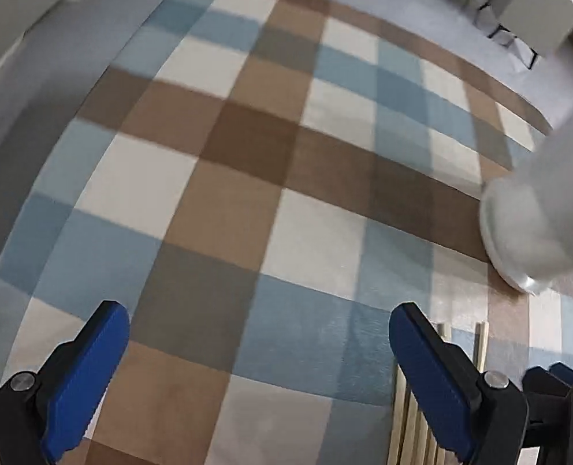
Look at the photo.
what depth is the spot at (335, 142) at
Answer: 27.3 centimetres
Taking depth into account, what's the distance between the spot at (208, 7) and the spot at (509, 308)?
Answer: 40.6 centimetres
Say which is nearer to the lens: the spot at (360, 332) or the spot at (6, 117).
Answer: the spot at (360, 332)
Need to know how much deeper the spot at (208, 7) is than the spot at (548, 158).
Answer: 10.3 centimetres
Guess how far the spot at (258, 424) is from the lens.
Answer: 17.7 centimetres
